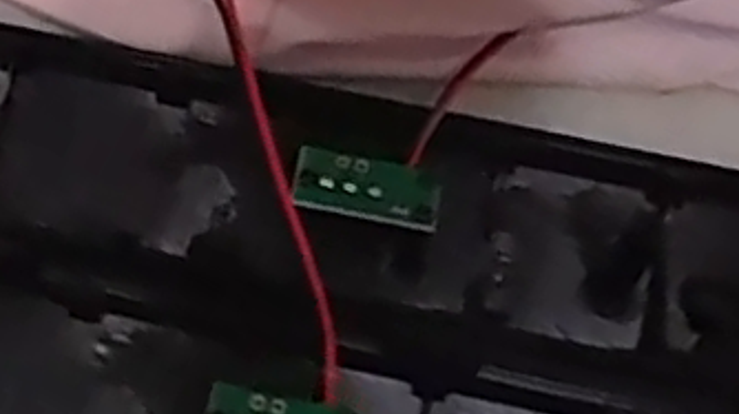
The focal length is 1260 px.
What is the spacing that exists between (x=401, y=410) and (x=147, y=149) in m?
0.08

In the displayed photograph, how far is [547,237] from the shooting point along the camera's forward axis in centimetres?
28.5

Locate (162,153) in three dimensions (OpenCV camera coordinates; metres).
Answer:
(-0.045, -0.011, 0.273)

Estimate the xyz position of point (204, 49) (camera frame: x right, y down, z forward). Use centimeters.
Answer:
(-3.5, -3.4, 26.9)

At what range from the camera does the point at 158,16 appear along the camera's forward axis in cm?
27.1

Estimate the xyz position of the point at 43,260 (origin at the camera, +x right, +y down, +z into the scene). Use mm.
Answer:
(-70, 12, 268)

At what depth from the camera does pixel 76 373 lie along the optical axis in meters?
0.26

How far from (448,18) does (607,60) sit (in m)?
0.05

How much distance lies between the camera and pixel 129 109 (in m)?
0.28

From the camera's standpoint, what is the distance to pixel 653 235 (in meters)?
0.28

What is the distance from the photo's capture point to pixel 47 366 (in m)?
0.26

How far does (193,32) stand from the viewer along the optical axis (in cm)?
26.8

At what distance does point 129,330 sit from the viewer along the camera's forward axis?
26.3 cm

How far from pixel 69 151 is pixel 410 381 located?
8.9 cm

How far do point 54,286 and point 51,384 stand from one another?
2.1cm

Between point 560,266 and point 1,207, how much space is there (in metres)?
0.12

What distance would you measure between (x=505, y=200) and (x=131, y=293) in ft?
0.28

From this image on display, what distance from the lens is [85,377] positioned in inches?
10.18
